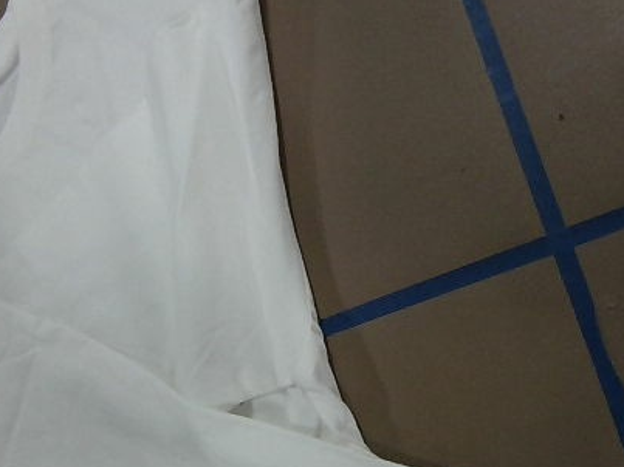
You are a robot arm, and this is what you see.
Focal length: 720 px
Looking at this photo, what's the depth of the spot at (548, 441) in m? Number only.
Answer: 0.331
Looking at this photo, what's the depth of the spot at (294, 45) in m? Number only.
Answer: 0.420
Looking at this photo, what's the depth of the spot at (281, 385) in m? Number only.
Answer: 0.394
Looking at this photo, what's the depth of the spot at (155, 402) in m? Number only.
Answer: 0.434
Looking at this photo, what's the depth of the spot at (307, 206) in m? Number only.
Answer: 0.406
